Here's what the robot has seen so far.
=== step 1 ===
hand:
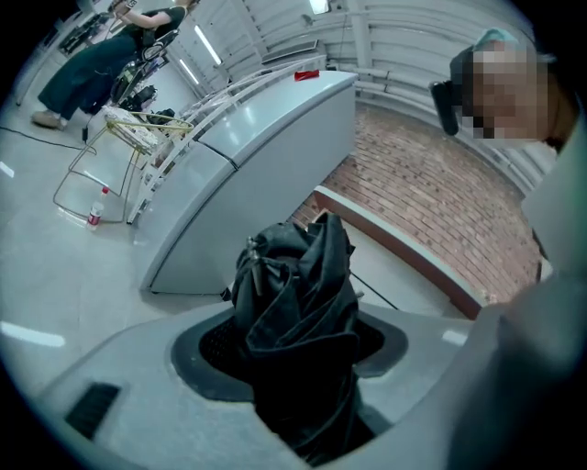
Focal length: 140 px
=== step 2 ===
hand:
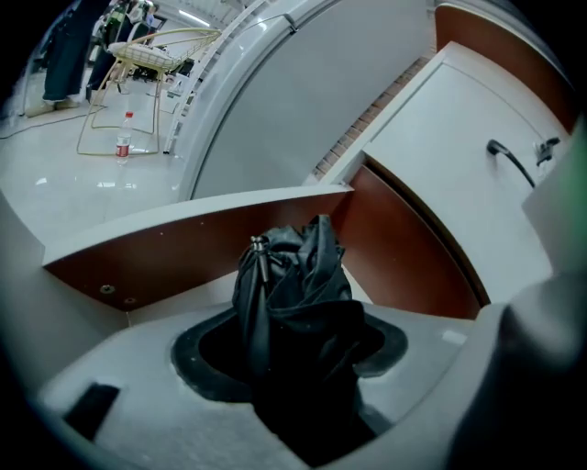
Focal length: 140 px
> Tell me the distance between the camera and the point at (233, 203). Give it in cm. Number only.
7.7
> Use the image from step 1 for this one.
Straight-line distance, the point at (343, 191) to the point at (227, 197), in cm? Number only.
75.3
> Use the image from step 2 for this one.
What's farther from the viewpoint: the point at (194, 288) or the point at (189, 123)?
point at (189, 123)
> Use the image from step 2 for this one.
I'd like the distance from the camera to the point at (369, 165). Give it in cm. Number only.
14.9
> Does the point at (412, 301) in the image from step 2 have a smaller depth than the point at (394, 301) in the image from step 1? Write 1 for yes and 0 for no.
1
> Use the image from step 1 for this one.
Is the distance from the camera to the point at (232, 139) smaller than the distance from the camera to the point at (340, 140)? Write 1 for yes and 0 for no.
1
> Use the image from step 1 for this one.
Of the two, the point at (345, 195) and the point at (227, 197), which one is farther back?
point at (345, 195)
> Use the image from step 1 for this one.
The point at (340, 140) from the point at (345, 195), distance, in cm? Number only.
35.9
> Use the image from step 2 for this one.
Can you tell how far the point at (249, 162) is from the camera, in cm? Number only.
44.9
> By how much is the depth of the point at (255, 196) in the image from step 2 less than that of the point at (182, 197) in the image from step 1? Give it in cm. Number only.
34.5
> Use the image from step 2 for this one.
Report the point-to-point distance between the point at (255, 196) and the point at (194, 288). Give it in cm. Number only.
11.6
